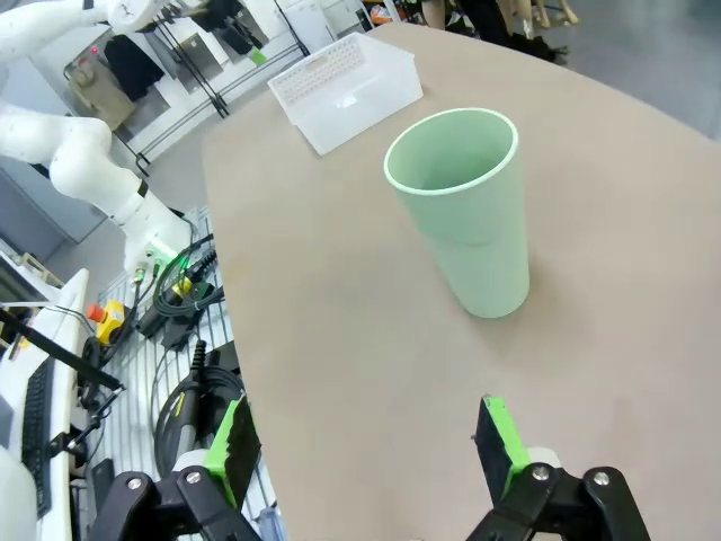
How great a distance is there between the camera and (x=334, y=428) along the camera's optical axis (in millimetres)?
342

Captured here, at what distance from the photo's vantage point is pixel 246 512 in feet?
1.578

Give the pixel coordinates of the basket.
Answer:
[344,85]

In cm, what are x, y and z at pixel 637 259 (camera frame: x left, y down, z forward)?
(-24.3, -2.3, 30.6)

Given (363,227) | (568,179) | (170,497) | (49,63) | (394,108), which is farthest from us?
(49,63)

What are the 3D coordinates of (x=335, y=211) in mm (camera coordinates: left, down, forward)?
(35, -95, 517)

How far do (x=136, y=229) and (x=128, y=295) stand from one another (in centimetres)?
21.2

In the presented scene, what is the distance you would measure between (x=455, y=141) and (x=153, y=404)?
680mm

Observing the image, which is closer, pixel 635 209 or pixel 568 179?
pixel 635 209

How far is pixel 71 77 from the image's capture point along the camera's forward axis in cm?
271.8

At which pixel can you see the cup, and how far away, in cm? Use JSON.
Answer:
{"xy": [468, 220], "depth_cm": 23.5}

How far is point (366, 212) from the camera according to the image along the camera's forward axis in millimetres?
488

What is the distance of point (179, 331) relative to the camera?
0.729 meters

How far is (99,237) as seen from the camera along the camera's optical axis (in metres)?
3.370

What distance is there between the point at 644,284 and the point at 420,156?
0.219 meters

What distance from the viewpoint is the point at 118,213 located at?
0.764 metres

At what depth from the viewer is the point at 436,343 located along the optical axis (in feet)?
1.148

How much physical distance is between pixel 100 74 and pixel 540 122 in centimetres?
400.6

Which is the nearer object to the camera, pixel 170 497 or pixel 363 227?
pixel 170 497
